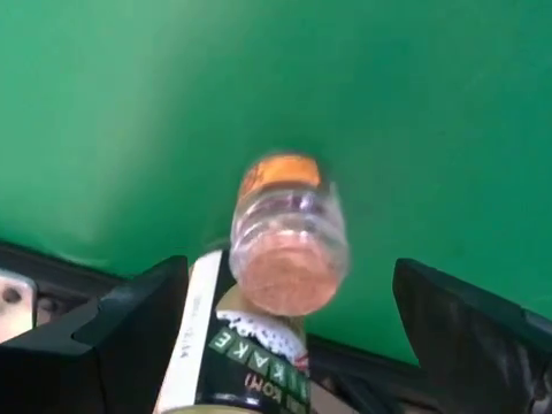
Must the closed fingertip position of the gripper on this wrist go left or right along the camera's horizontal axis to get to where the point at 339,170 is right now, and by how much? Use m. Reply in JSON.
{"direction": "right", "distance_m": 0.026}

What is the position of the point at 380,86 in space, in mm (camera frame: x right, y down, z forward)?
(39, -46, 145)

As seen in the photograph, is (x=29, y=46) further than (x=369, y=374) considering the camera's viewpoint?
No

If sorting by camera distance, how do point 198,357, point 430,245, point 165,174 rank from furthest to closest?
point 430,245 → point 165,174 → point 198,357

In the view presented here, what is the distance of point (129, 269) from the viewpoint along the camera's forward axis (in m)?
0.193

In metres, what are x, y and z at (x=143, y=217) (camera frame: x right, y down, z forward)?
(-0.064, 0.005, 0.175)

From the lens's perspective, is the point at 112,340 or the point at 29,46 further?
the point at 29,46

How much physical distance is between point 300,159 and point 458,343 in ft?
0.294

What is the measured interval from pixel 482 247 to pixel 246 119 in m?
0.131

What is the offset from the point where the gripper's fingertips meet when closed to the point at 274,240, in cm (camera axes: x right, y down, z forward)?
(-0.2, -1.0, 0.6)

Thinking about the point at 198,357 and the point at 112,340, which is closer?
the point at 112,340

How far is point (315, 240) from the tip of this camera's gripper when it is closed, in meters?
0.016

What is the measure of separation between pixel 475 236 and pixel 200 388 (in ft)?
0.479

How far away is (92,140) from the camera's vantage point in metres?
0.154

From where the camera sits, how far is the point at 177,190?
0.167 metres

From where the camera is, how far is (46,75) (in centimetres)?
13.8

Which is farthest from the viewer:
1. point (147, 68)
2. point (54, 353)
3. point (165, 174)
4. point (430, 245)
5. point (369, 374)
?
point (369, 374)

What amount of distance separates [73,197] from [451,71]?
0.553ft

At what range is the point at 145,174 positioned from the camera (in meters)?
0.163

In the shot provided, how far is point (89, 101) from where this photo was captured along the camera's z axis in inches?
5.69

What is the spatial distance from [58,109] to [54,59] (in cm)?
2.0

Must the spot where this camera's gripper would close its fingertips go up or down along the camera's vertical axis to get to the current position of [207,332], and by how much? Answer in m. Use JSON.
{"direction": "down", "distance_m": 0.022}

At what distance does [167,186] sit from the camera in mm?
166

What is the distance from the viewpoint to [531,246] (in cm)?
18.9

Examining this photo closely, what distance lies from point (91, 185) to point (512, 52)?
0.178m

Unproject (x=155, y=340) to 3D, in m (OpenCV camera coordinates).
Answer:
(-0.031, 0.035, 0.094)

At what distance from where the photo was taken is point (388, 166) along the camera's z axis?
164mm
